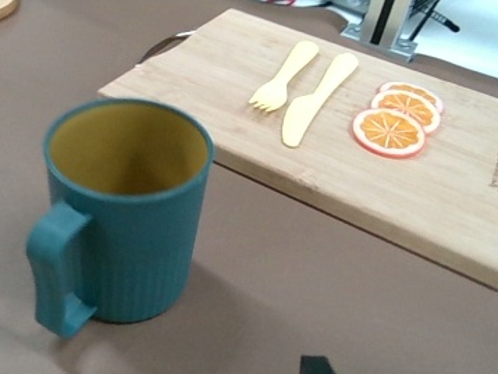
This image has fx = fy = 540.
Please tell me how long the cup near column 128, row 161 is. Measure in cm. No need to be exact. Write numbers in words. twelve centimetres
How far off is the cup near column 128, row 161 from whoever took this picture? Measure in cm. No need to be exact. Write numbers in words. thirty-one centimetres
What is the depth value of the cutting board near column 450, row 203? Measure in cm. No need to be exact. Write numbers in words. thirty-eight centimetres
